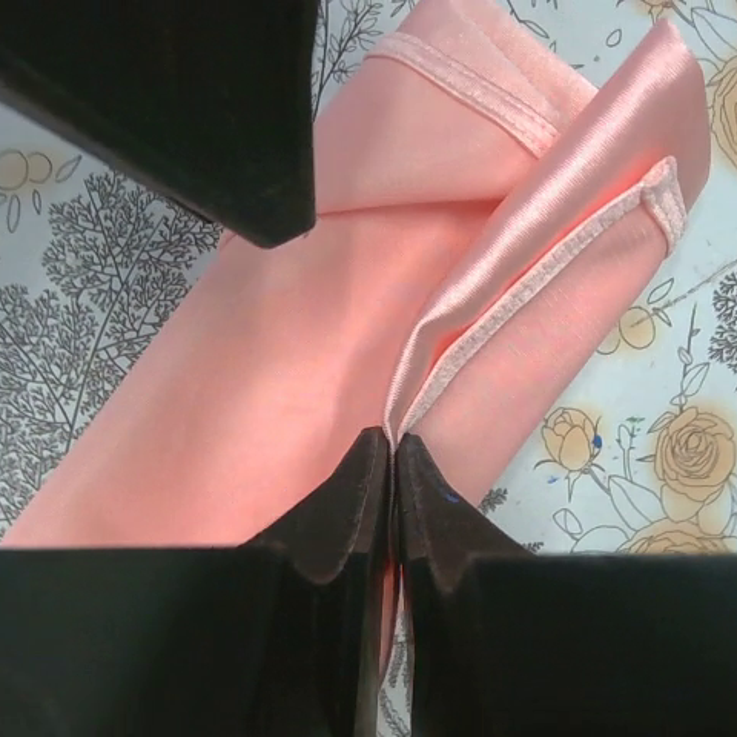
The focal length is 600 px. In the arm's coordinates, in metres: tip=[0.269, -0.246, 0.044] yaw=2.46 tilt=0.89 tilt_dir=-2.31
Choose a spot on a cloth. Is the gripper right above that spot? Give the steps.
Cloth: at (504, 200)
Spot straight below the gripper: (392, 446)
Gap right in the image ~ 0.027 m
Gap up in the image ~ 0.062 m
Image right, in the arm's axes = (cos(yaw), sin(yaw)) = (cos(2.46), sin(2.46)) = (-0.777, 0.630)
Image up, in the arm's axes = (-sin(yaw), cos(yaw)) = (-0.630, -0.777)
Move = gap right * image right + gap up * image up = 0.027 * (-0.777, 0.630) + 0.062 * (-0.630, -0.777) = (-0.060, -0.031) m
New position = tip + move = (0.269, -0.246) + (-0.060, -0.031) = (0.209, -0.277) m
Length of the move = sqrt((-0.060)**2 + (-0.031)**2) = 0.068 m
Lined up (within 0.02 m)? 0.068 >= 0.02, so no
